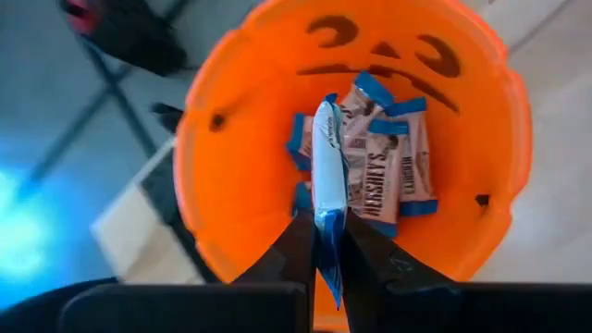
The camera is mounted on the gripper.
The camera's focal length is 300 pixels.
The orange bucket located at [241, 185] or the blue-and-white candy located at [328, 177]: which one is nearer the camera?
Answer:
It's the blue-and-white candy.
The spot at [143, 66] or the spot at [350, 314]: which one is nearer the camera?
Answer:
It's the spot at [350, 314].
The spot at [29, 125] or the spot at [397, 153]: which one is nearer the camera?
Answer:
It's the spot at [397, 153].
